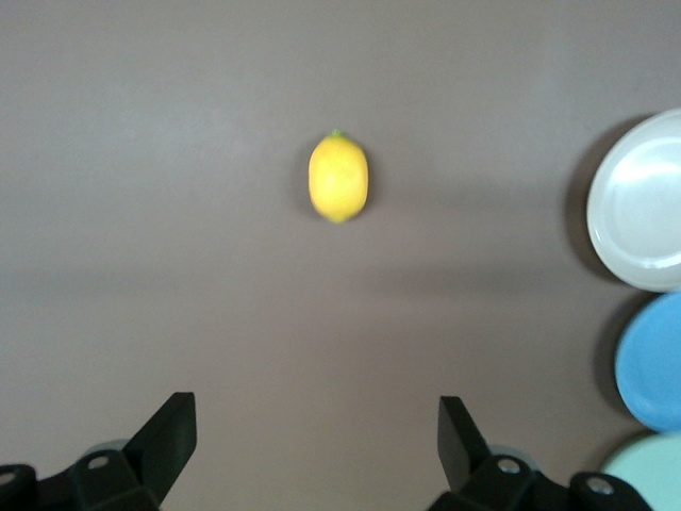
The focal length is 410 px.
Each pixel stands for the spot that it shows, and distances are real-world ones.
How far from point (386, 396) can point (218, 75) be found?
42.4 cm

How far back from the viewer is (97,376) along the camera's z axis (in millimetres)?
511

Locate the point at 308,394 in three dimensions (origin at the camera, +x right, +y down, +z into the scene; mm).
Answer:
(-45, 169, 520)

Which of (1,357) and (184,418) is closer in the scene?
(184,418)

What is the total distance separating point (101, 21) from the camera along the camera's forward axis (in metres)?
0.42

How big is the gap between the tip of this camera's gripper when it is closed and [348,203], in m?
0.28

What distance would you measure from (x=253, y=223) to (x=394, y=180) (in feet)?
0.55

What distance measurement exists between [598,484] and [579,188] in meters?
0.45

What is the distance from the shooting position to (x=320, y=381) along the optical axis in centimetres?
51.7

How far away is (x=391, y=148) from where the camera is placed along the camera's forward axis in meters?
0.46

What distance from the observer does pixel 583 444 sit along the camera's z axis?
54.3 cm

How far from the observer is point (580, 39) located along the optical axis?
434 millimetres

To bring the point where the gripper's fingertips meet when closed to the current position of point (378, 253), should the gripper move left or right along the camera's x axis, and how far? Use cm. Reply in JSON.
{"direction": "right", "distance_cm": 5.1}

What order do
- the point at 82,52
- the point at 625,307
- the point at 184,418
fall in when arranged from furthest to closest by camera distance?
the point at 625,307
the point at 82,52
the point at 184,418

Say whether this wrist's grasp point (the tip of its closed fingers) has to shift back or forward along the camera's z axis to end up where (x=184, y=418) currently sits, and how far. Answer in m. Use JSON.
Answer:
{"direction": "back", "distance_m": 0.022}

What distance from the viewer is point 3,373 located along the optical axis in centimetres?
50.9

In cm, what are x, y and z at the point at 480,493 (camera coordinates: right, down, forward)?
(3.2, 5.4, 9.5)

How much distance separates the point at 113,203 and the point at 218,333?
192mm

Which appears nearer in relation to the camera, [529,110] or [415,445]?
[529,110]

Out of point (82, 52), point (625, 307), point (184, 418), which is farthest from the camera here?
point (625, 307)

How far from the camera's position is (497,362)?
51.5cm

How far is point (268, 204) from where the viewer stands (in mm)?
469

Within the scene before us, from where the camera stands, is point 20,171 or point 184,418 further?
point 20,171

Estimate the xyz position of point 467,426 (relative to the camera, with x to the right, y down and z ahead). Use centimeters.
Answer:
(3.8, 5.1, 12.6)

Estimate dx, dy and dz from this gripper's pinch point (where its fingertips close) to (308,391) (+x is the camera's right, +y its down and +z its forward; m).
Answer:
(-0.035, 0.103, 0.355)

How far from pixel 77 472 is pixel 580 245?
0.52 m

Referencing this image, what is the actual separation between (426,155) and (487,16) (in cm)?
15.4
